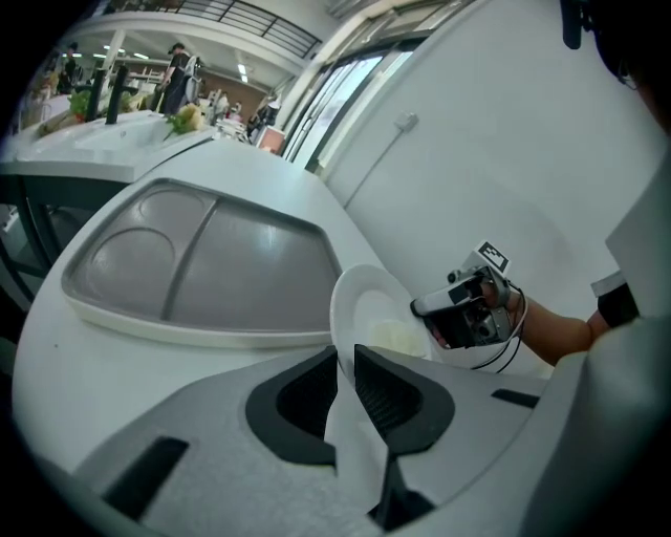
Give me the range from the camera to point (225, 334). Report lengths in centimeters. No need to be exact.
10 cm.
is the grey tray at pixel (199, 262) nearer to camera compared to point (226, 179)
Yes.
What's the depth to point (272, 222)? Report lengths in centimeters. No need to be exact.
27 cm.
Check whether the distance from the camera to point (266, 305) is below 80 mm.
No.
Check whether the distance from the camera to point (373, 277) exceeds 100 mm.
Yes.
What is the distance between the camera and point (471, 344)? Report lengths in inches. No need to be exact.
7 in.
